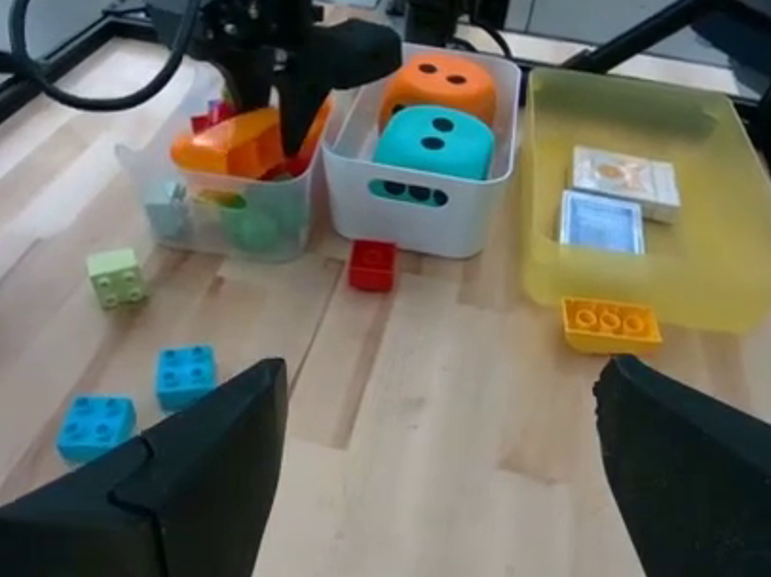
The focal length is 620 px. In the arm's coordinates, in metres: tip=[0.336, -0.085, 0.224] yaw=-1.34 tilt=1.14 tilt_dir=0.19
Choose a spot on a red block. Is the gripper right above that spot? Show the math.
Red block: at (373, 255)
Where the gripper would land: below the image
Gap right in the image ≈ -0.002 m
Gap up in the image ≈ 0.264 m
Image right, in the arm's axes = (cos(yaw), sin(yaw)) = (cos(-1.34), sin(-1.34)) = (0.229, -0.973)
Image up, in the arm's axes = (-sin(yaw), cos(yaw)) = (0.973, 0.229)
Move = gap right × image right + gap up × image up = -0.002 × (0.229, -0.973) + 0.264 × (0.973, 0.229) = (0.256, 0.062) m
Target = tip + move = (0.336, -0.085) + (0.256, 0.062) = (0.592, -0.023) m
Distance to move = √(0.256² + 0.062²) = 0.263 m
Lined up (within 0.02 m)? 0.263 ≥ 0.02, so no
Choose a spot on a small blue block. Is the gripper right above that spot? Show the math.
Small blue block: at (99, 420)
Where the gripper would land: below the image
Gap right in the image ≈ -0.153 m
Gap up in the image ≈ 0.122 m
Image right, in the arm's axes = (cos(yaw), sin(yaw)) = (cos(-1.34), sin(-1.34)) = (0.229, -0.973)
Image up, in the arm's axes = (-sin(yaw), cos(yaw)) = (0.973, 0.229)
Move = gap right × image right + gap up × image up = -0.153 × (0.229, -0.973) + 0.122 × (0.973, 0.229) = (0.084, 0.177) m
Target = tip + move = (0.336, -0.085) + (0.084, 0.177) = (0.420, 0.092) m
Distance to move = √(0.084² + 0.177²) = 0.196 m
Lined up (within 0.02 m)? 0.196 ≥ 0.02, so no
